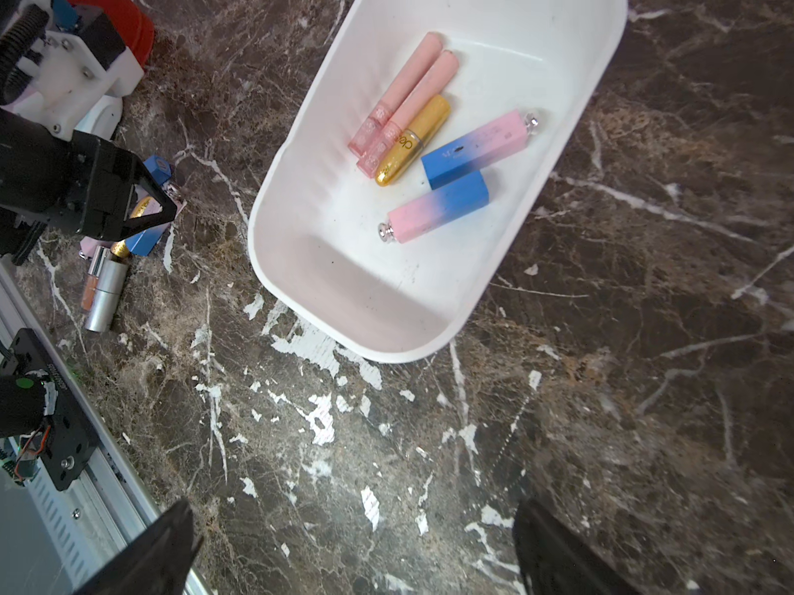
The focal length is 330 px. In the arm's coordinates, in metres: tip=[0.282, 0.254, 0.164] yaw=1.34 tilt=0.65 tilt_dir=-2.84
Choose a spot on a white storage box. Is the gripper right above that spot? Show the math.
White storage box: pixel (391, 298)
Where the gripper would land: (434, 392)
Error right in the picture ≈ -0.032 m
Error up in the picture ≈ 0.065 m
Picture right, in the arm's axes = (cos(yaw), sin(yaw)) = (cos(1.34), sin(1.34)) = (0.229, 0.973)
Picture up, in the arm's axes = (-sin(yaw), cos(yaw)) = (-0.973, 0.229)
Move = error right * picture right + error up * picture up = -0.032 * (0.229, 0.973) + 0.065 * (-0.973, 0.229) = (-0.071, -0.016) m
Goal = tip + move = (0.282, 0.254) + (-0.071, -0.016) = (0.211, 0.238) m
Distance to move = sqrt((-0.071)^2 + (-0.016)^2) = 0.073 m
Lined up (within 0.02 m)? 0.073 >= 0.02, so no
